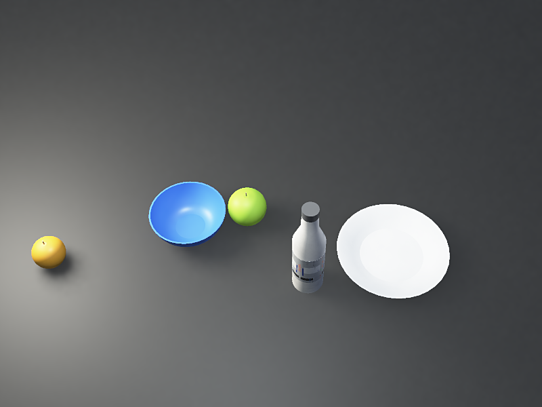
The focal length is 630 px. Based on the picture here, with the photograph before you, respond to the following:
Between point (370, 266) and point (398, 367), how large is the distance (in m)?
0.207

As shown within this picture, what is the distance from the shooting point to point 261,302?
1192 millimetres

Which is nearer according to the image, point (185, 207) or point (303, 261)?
point (303, 261)

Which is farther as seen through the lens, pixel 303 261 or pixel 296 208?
pixel 296 208

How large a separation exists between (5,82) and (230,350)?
940mm

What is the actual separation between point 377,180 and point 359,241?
0.554 ft

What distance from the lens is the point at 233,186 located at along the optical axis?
4.473ft

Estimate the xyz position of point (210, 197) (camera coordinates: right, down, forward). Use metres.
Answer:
(-0.126, -0.013, 1.306)

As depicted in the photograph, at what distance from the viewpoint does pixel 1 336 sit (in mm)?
1163

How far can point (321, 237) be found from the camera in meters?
1.086

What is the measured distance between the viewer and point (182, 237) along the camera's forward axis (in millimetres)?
1282

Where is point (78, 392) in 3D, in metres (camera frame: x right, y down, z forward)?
(-0.337, 0.330, 1.096)

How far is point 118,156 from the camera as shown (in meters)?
1.424

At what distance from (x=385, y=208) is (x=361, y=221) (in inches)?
2.28

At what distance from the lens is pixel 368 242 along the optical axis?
1262 mm

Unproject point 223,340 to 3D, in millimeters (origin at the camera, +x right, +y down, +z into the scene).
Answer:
(-87, 250, 1148)

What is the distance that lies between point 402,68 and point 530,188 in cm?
44.7

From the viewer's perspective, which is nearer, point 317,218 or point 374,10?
point 317,218

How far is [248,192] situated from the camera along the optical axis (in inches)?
49.59

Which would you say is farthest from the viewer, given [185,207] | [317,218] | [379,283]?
[185,207]

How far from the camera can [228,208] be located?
127.1 centimetres

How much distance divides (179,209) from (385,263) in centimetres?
44.0

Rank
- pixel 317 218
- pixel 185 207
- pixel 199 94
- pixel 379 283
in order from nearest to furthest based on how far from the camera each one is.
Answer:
pixel 317 218
pixel 379 283
pixel 185 207
pixel 199 94
